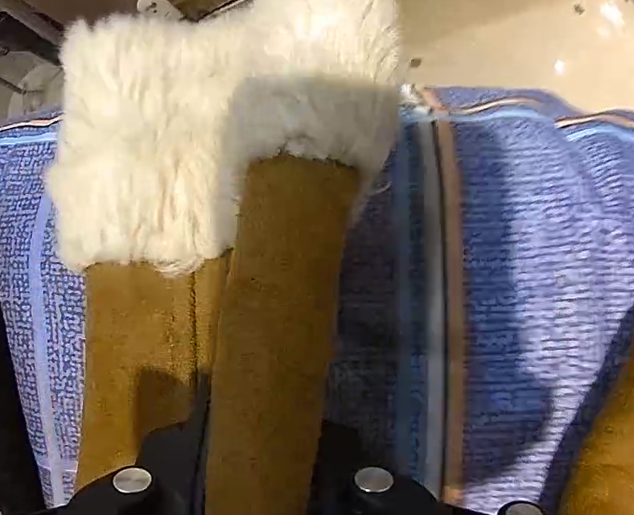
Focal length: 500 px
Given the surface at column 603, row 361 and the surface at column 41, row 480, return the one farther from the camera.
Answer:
The surface at column 41, row 480
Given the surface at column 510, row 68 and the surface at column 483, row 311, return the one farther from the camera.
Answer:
The surface at column 510, row 68
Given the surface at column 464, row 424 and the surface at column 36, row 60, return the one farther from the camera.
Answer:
The surface at column 36, row 60
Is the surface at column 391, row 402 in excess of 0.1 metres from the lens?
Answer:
Yep
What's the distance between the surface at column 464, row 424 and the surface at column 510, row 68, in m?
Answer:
0.842 metres
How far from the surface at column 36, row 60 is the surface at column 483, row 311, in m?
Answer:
1.174 metres
